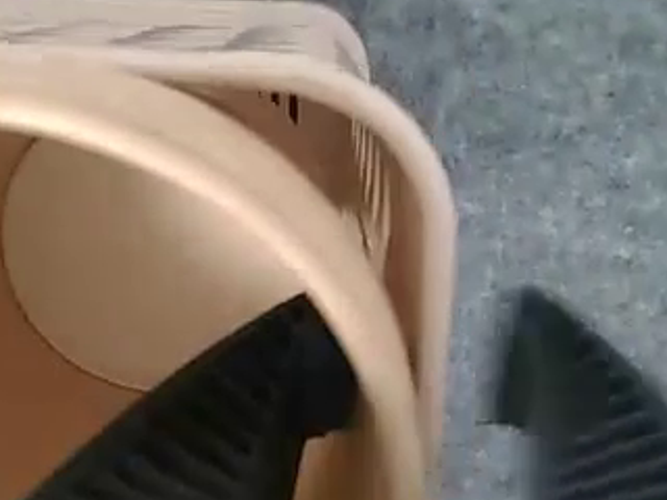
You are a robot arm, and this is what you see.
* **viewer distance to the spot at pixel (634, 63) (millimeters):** 244
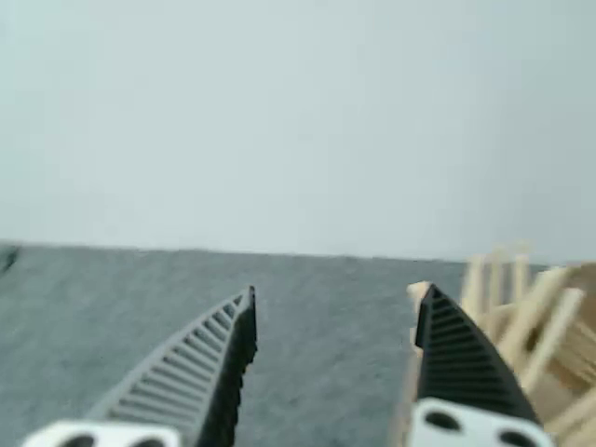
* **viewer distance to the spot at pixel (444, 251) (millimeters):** 552
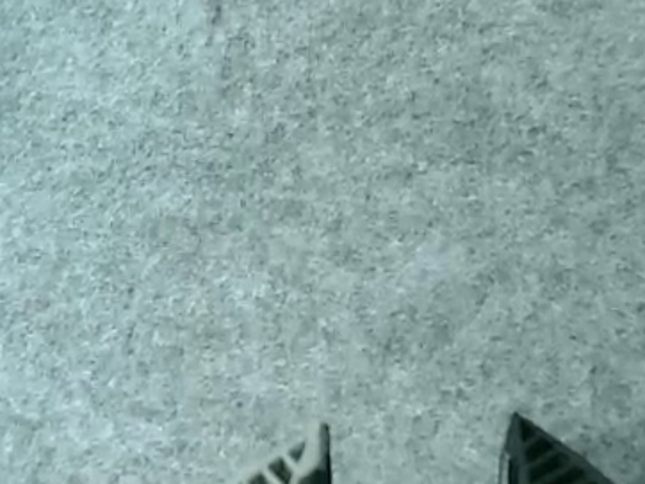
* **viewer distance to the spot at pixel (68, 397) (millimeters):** 217
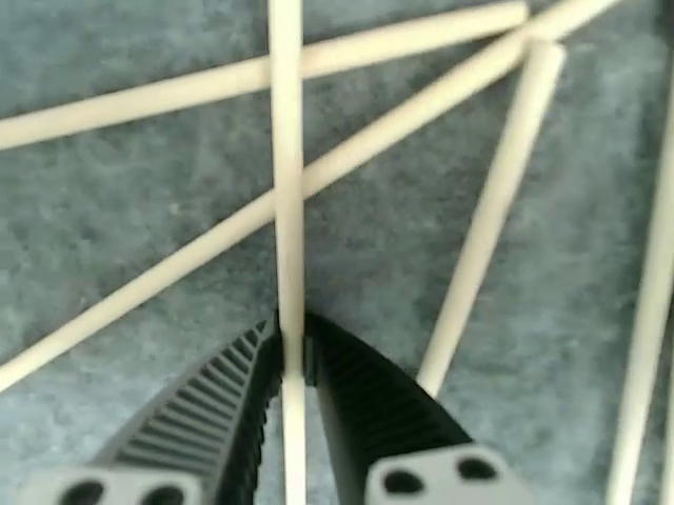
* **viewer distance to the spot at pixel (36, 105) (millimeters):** 114
